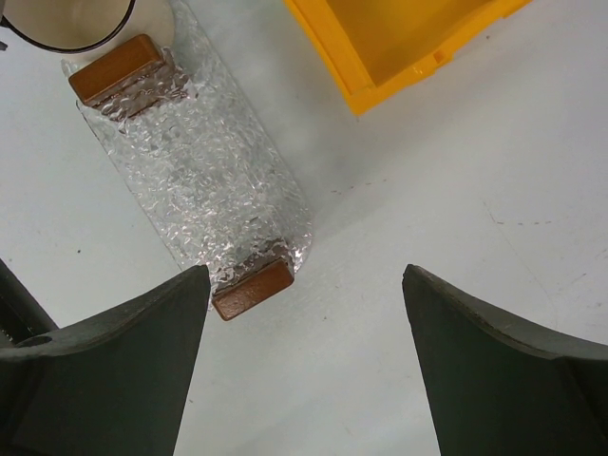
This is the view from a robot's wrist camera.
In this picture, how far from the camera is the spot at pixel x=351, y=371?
Estimated at 36.2 cm.
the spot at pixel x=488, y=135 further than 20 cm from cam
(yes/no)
Yes.
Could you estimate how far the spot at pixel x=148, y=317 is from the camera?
Approximately 9.3 cm.
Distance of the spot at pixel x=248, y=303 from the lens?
I'd say 26.3 cm.
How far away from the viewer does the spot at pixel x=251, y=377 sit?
Roughly 35.9 cm.
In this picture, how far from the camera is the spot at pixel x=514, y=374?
7.0 cm from the camera.
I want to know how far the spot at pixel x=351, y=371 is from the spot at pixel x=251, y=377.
They're about 9.8 cm apart.
